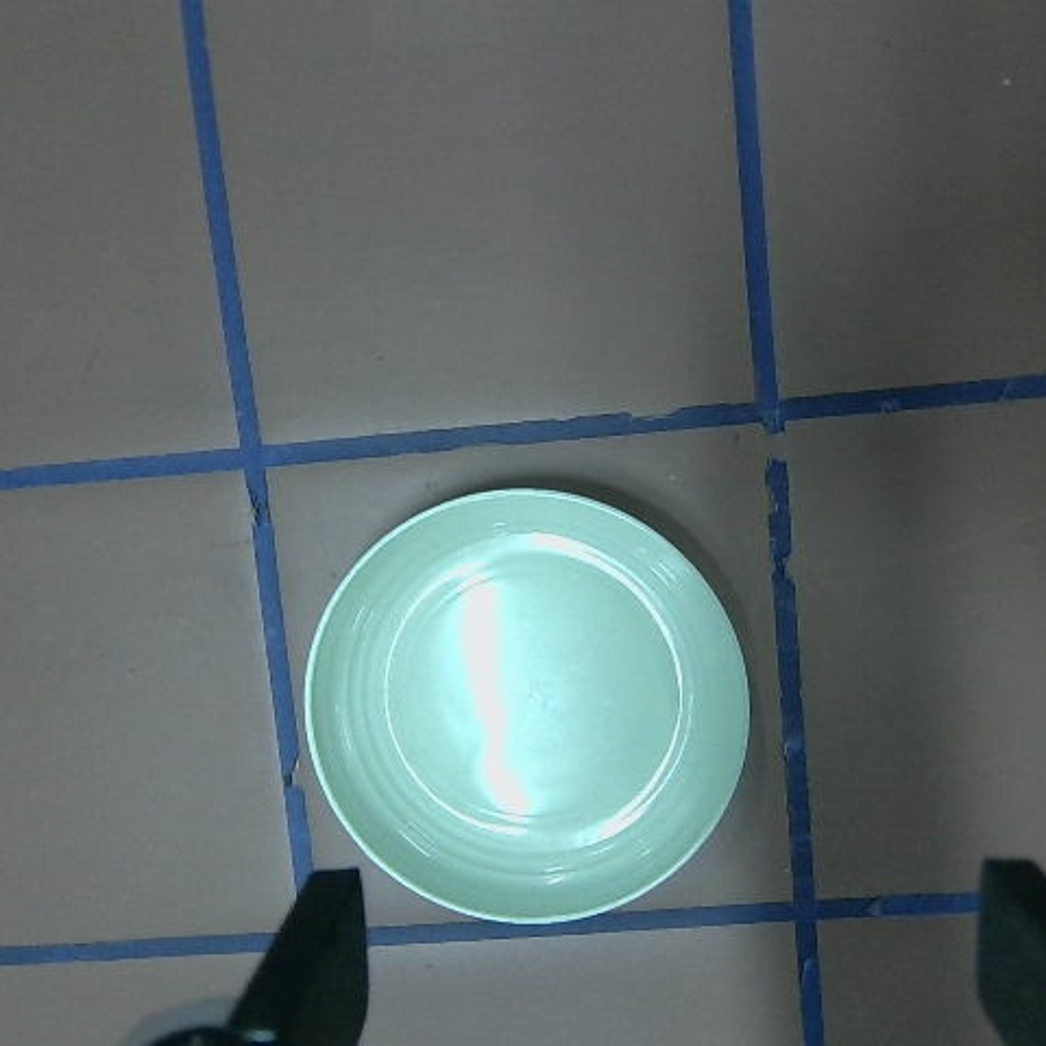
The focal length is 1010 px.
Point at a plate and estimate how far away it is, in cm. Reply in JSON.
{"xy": [528, 687], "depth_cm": 47.8}
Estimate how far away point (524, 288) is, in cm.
45.9
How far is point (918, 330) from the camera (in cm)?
45.3
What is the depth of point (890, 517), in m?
0.46
